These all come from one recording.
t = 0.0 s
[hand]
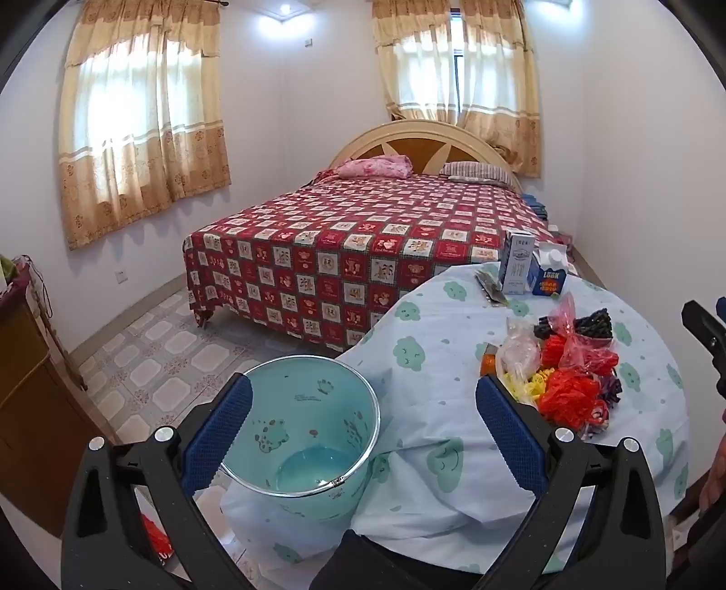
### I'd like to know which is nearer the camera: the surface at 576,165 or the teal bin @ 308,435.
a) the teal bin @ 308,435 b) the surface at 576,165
a)

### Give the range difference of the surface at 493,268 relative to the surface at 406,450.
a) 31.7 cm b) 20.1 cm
a)

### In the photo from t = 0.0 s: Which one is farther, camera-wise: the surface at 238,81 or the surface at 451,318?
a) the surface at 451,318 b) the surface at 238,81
b)

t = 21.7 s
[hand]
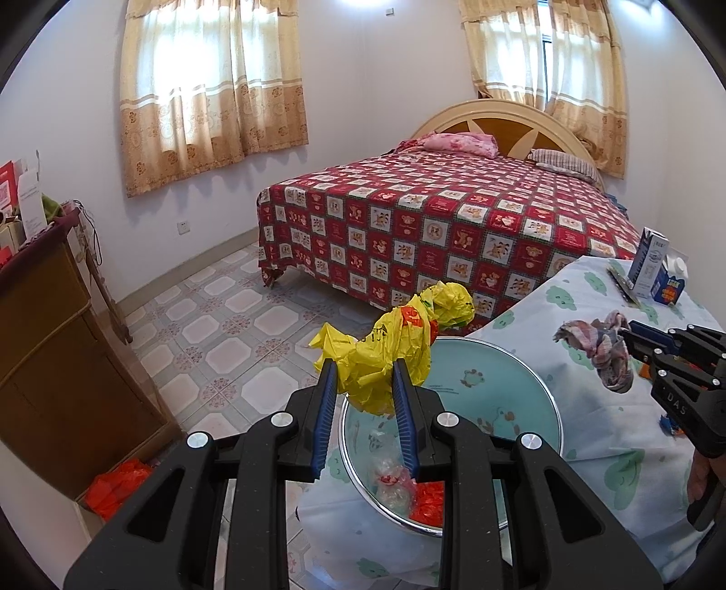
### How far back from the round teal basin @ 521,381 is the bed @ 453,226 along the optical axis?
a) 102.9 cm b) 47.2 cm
b)

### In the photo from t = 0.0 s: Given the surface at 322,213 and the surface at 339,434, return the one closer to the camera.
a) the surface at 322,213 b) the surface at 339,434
b)

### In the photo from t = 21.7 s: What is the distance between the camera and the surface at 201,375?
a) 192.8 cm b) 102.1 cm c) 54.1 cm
b)

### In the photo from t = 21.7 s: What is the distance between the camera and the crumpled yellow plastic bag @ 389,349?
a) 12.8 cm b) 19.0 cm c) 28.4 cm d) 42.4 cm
a)

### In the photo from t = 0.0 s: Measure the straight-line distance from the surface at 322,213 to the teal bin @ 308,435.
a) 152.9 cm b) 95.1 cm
b)

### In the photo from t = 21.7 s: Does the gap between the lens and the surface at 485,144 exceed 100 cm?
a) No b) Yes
b)

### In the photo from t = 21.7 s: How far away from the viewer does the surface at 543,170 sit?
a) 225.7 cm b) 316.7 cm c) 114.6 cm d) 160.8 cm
d)

